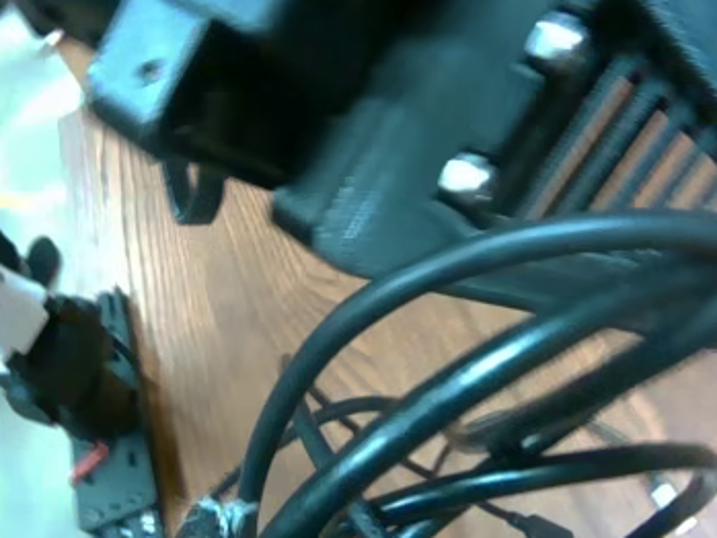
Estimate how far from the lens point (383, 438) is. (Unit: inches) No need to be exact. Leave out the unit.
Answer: 3
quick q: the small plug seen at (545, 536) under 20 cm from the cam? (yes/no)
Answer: no
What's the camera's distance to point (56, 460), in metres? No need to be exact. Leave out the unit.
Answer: 1.58
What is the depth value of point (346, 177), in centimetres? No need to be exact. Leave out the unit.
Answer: 10
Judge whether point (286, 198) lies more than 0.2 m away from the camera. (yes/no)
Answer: no
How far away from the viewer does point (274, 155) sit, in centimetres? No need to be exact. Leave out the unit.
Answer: 10
